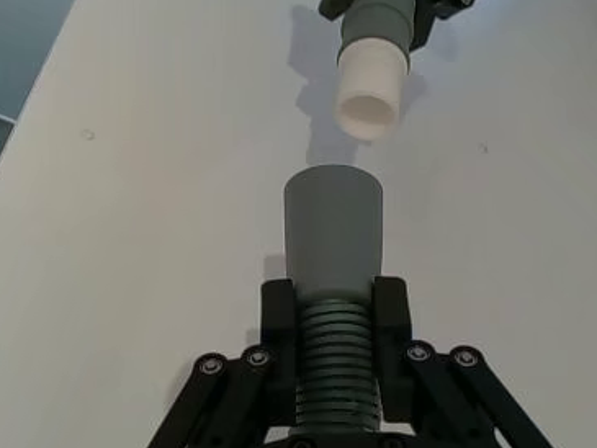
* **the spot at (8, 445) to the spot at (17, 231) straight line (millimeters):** 73
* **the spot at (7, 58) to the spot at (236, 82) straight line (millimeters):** 862
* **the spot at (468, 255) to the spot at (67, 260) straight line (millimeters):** 220
